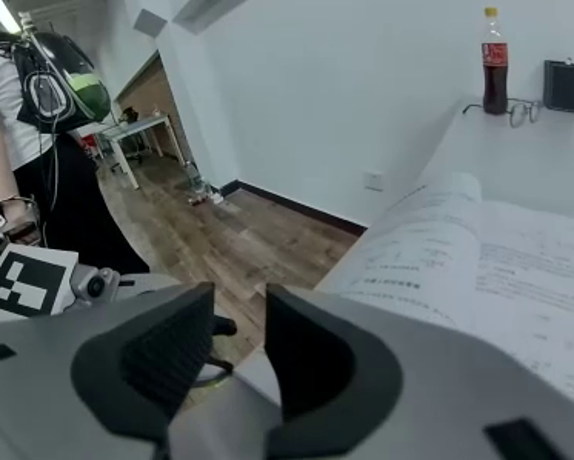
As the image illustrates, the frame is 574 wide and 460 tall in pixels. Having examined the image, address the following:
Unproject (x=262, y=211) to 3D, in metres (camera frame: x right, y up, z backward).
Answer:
(-0.176, 0.131, -1.705)

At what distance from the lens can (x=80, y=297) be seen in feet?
0.458

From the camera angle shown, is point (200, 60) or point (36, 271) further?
point (200, 60)

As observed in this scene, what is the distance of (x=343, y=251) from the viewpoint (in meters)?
1.294

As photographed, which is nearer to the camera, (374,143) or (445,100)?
(445,100)

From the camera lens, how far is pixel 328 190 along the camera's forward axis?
1.310 meters

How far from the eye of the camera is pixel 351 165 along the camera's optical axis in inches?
43.32

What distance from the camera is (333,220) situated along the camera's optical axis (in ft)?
4.684

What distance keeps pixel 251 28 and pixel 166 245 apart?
152.3 centimetres

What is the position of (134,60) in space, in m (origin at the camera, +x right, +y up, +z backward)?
(-1.912, 2.137, -2.047)

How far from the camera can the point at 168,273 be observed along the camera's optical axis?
4.410 ft

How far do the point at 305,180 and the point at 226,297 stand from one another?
79.3 centimetres

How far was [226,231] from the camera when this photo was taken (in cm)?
159.7

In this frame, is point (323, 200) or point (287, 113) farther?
point (323, 200)

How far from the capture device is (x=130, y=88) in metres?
2.954

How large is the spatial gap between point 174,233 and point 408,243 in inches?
68.78

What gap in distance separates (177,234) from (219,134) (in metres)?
0.861
